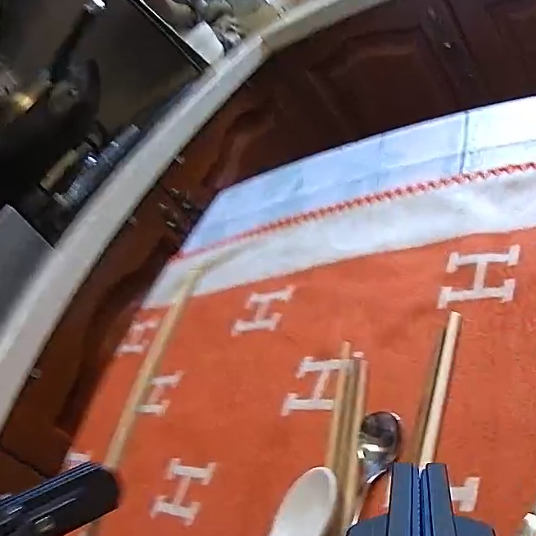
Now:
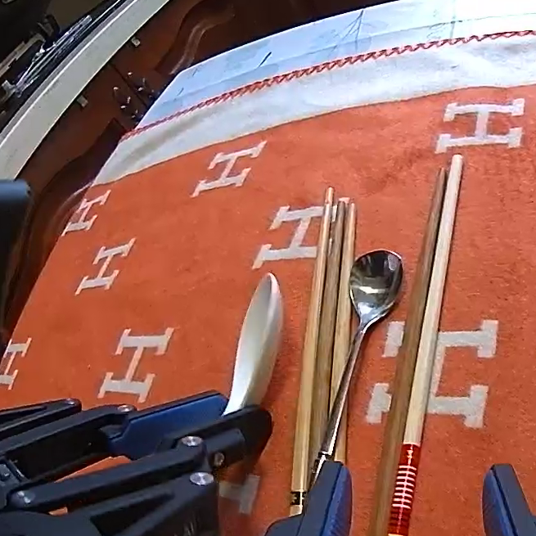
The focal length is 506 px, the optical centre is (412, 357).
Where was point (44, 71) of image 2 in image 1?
[94, 184]
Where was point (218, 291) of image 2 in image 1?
[253, 433]
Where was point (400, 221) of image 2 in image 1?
[403, 380]
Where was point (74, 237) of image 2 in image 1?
[128, 359]
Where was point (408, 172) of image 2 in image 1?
[413, 327]
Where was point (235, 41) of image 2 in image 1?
[273, 160]
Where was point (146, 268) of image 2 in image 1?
[192, 401]
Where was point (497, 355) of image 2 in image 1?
[476, 509]
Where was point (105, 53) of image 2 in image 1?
[150, 173]
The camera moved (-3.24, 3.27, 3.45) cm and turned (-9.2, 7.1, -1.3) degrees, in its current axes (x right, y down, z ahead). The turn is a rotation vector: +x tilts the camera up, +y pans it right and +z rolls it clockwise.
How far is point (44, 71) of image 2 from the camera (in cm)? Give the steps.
Match in image 1: (94, 184)
Lens distortion: too large to triangulate
Estimated depth ≈ 45.5 cm
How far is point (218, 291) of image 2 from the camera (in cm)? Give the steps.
Match in image 1: (253, 433)
Lens distortion: too large to triangulate
Estimated depth ≈ 25.6 cm
